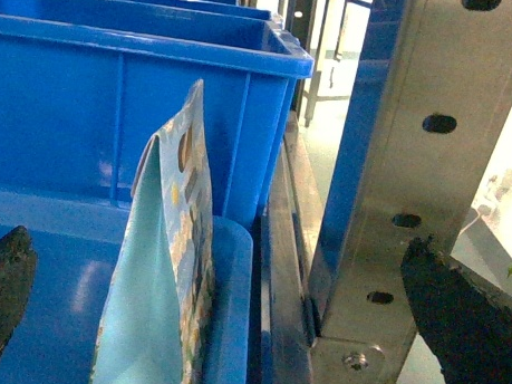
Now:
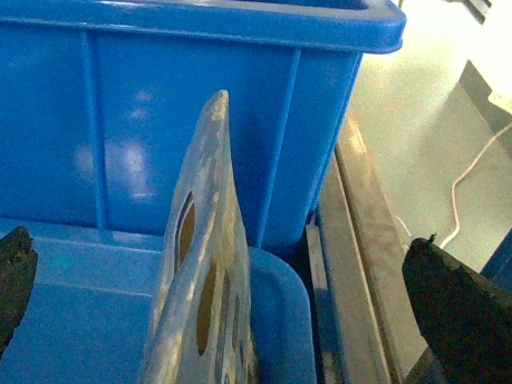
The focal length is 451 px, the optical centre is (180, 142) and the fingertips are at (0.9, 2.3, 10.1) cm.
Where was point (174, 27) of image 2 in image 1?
[176, 55]
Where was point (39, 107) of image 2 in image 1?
[82, 107]
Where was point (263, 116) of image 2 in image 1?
[228, 117]
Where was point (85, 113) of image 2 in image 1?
[113, 113]
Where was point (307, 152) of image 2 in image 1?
[257, 144]
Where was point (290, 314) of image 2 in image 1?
[238, 250]
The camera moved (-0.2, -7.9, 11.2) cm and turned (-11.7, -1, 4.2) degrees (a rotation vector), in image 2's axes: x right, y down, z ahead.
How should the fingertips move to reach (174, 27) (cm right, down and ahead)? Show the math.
In image 1: (176, 55)
Lens distortion: small
Without the rotation = (176, 55) rotated by (11.7, 1, -4.2) degrees = (174, -46)
Shift in y = -46 - 27 = -73 px
Pixels from centre = -46 - 142 = -188 px
Depth = (focal length · move down - pixels from centre · move ahead) / shift = (451 · (-7.9) - (-188) · 11.2) / (-73) = (-3562.9 - (-2105.6)) / (-73) = -1457.3 / (-73) = 20.0 cm
Right of the camera = (x - centre x) · depth / focal length = (174 - 180) · 20.0 / 451 = -0.3 cm
Down from the camera = (y - centre y) · depth / focal length = (27 - 142) · 20.0 / 451 = -5.1 cm
From the fingertips = (right, down, depth) - fingertips = (-0.3, -5.1, 20.0) - (0.9, 2.3, 10.1) = (-1.2, -7.4, 9.9) cm
Between the fingers? no
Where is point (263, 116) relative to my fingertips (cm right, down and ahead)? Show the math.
In image 1: (228, 117)
Lens distortion: small
Without the rotation = (228, 117) rotated by (11.7, 1, -4.2) degrees = (232, 18)
Shift in y = 18 - 116 = -98 px
Pixels from centre = 18 - 142 = -124 px
Depth = (focal length · move down - pixels from centre · move ahead) / shift = (451 · (-7.9) - (-124) · 11.2) / (-98) = (-3562.9 - (-1388.8)) / (-98) = -2174.1 / (-98) = 22.2 cm
Right of the camera = (x - centre x) · depth / focal length = (263 - 180) · 22.2 / 451 = 4.1 cm
Down from the camera = (y - centre y) · depth / focal length = (116 - 142) · 22.2 / 451 = -1.3 cm
From the fingertips = (right, down, depth) - fingertips = (4.1, -1.3, 22.2) - (0.9, 2.3, 10.1) = (3.2, -3.6, 12.1) cm
Between the fingers? no
